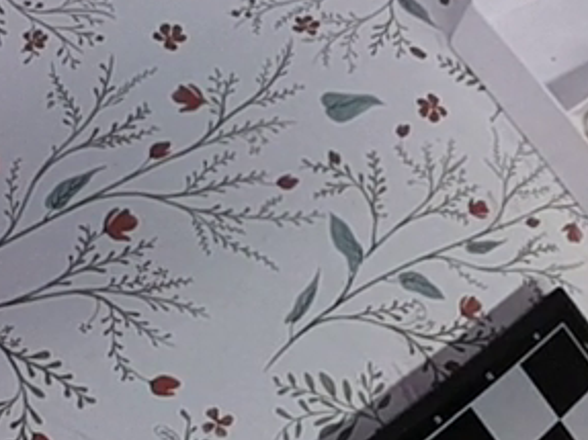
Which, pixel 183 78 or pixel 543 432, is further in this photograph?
pixel 183 78

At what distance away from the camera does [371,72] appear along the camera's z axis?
363mm

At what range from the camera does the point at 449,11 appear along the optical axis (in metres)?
0.393

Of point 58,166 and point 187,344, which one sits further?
point 58,166

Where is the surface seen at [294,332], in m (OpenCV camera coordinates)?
(0.000, 0.048, 0.298)

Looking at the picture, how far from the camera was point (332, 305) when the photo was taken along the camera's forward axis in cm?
30.6

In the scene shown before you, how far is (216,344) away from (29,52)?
17.5 cm

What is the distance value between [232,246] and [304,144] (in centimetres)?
6.5

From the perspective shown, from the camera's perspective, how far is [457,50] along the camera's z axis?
0.378 m

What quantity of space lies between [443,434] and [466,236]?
0.103m

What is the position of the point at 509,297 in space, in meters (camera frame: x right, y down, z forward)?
(0.103, 0.038, 0.324)

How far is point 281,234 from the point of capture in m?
0.316

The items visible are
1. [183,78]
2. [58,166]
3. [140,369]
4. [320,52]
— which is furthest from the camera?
[320,52]

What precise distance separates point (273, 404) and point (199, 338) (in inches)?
1.63

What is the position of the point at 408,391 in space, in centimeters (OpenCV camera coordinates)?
(5.0, 7.5, 29.7)

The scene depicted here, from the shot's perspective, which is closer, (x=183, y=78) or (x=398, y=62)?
(x=183, y=78)

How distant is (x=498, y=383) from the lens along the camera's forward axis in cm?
28.8

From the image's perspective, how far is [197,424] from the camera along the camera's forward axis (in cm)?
27.4

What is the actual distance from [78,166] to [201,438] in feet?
0.440

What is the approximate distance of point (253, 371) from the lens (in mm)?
288

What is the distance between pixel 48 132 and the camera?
31.4 centimetres

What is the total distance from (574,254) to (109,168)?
0.235 metres

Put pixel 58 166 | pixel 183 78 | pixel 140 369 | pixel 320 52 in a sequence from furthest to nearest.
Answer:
pixel 320 52 → pixel 183 78 → pixel 58 166 → pixel 140 369
